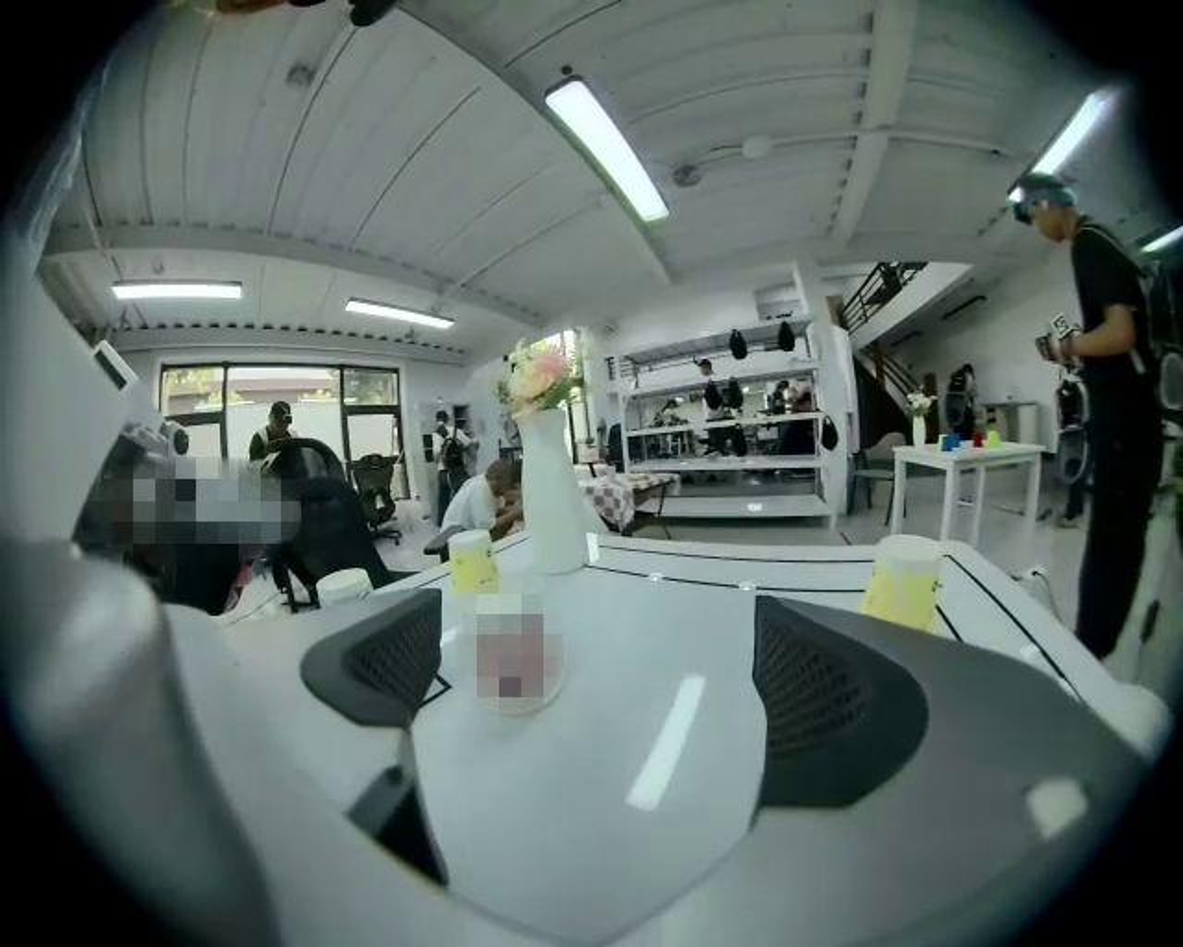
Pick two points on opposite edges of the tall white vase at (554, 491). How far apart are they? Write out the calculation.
Actual span ~ 7.8 cm
Endpoints: (524, 497), (577, 487)
Span in pixels = sqrt((577 - 524)**2 + (497 - 487)**2) = 54 px
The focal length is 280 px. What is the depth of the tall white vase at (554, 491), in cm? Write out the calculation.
Distance from the camera = focal length * actual span / span in pixels = 280 * 7.8 / 54 = 40.4 cm
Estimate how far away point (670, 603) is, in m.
0.283
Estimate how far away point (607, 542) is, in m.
0.491
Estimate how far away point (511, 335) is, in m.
4.284
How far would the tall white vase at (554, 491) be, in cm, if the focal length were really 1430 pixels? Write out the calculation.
Distance from the camera = focal length * actual span / span in pixels = 1430 * 7.8 / 54 = 206.6 cm
